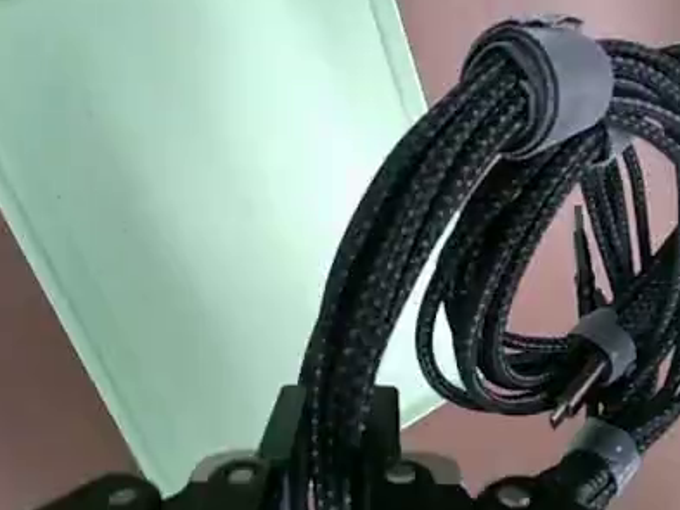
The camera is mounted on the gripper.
The camera is separated from the metal plug at (578, 384) by 7.5 inches.
The camera depth at pixel (497, 357) is 6.9 inches.
In camera coordinates, pixel (443, 182) has a depth of 5.3 inches.
Pixel (485, 216) sits 6.3 inches from the camera.
From the lens, pixel (244, 63) is about 16.3 inches away.
From the viewpoint of this photo, pixel (667, 322) is 7.7 inches away.
The estimated depth of pixel (189, 464) from the camera is 18.3 inches.
